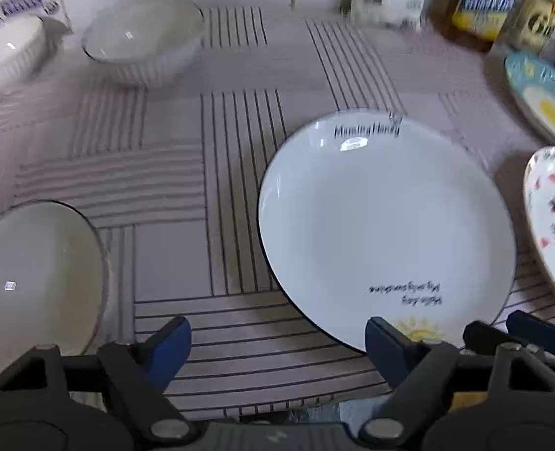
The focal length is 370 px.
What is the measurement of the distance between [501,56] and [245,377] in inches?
21.15

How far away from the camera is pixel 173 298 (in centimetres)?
24.7

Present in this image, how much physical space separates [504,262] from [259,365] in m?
0.210

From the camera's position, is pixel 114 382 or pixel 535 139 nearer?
pixel 114 382

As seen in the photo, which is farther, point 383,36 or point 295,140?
point 383,36

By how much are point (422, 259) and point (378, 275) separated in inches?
1.67

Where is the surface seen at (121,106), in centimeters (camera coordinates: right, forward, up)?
(-14.9, 31.3, 11.5)

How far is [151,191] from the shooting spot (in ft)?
0.914

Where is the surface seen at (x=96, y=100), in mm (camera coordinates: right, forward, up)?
(-179, 316, 126)

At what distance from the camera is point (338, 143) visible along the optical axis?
0.288 metres

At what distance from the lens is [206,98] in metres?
0.324

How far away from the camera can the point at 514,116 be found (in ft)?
1.195

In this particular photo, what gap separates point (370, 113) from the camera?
0.302 m

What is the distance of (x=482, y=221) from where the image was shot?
0.281 meters

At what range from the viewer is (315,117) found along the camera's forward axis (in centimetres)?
32.4

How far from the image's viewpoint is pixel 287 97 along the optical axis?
1.086ft

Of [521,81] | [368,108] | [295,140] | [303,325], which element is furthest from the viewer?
[521,81]

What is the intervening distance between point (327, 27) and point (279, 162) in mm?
231

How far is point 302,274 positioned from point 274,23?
304mm

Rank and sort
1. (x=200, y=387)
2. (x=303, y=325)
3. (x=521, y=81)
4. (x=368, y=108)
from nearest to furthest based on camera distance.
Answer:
1. (x=200, y=387)
2. (x=303, y=325)
3. (x=368, y=108)
4. (x=521, y=81)

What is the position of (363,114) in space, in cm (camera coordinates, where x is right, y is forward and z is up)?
(7.5, 30.1, 9.7)

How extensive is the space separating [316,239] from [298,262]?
0.027 metres

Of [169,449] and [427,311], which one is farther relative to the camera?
[427,311]
